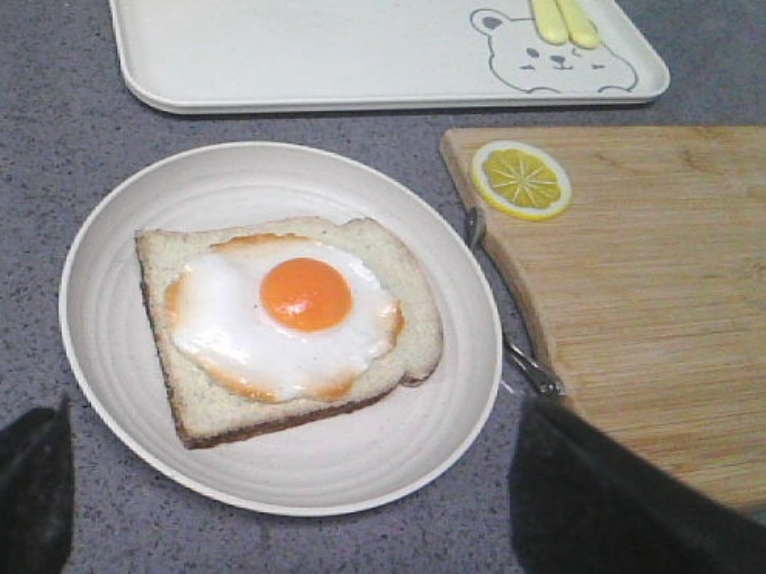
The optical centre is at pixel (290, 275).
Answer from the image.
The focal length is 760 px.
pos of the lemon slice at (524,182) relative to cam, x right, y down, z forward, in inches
(5.2, -2.1, 16.9)

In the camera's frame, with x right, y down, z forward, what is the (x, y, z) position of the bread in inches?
(-1.2, 2.3, 12.1)

